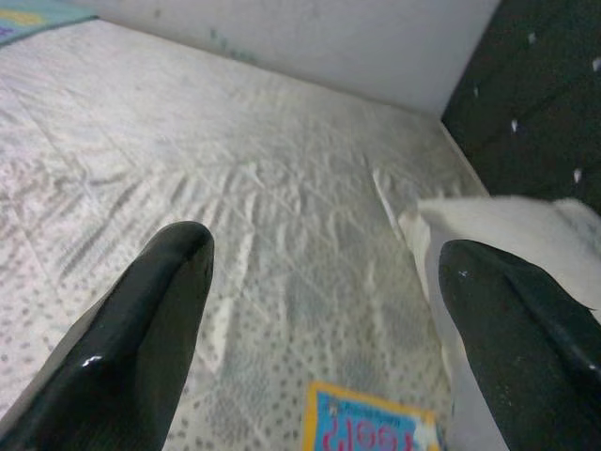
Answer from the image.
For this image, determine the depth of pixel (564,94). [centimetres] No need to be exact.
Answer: around 82 centimeters
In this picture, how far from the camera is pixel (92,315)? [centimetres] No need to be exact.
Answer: around 6 centimeters
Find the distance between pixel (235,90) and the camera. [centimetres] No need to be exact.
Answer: around 108 centimeters
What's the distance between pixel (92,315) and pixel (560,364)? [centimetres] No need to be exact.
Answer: around 8 centimeters
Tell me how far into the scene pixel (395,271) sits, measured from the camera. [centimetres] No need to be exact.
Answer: around 66 centimeters
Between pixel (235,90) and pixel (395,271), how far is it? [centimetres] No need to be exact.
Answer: around 71 centimeters
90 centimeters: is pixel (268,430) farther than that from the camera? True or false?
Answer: false
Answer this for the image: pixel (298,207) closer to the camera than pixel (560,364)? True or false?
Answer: false
